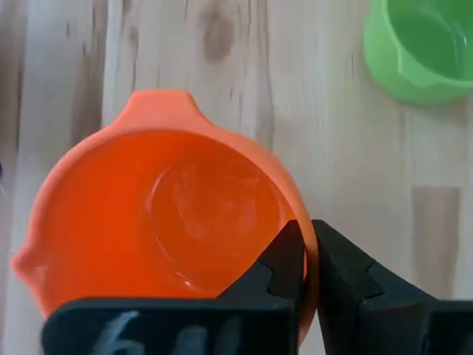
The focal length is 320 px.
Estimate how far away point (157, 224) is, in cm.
13.1
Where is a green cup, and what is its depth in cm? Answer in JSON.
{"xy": [447, 45], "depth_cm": 20.0}
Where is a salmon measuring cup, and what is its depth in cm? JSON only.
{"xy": [167, 202], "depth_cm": 13.1}
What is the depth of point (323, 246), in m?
0.084
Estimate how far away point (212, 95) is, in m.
0.189
